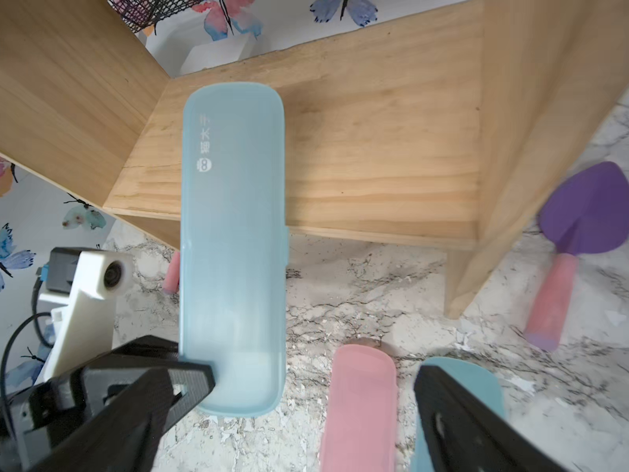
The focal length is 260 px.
Suppose the gripper extends 120 mm forward. Do the fingertips end up beyond the point level with the purple trowel @ (586, 218)? True or false? Answer: False
In this gripper-camera shot, is the pink handle @ (552, 300) positioned within 400 mm of the fingertips, measured point to point? True or false? Answer: True
In image coordinates, is the labelled teal case @ (234, 231) located right or left of the pink case @ (358, 446)? Answer: left
